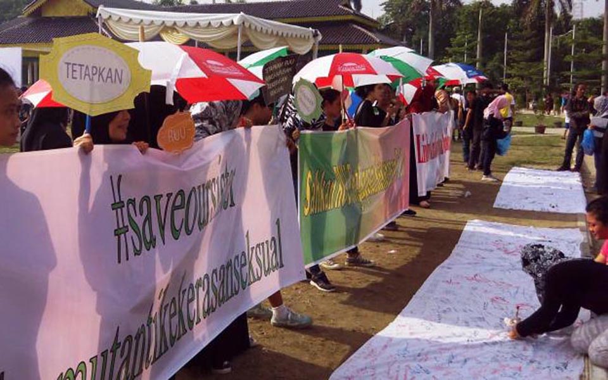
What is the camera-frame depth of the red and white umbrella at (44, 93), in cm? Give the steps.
Opposite edges: (21, 96), (65, 106)
Physical size across the line of sight: about 21.0 cm
Apparent size = sqrt((65 - 21)^2 + (106 - 96)^2) = 45 px
Focal length: about 620 px
Distance from the camera = focal length * physical size / apparent size = 620 * 21.0 / 45 = 289.3 cm
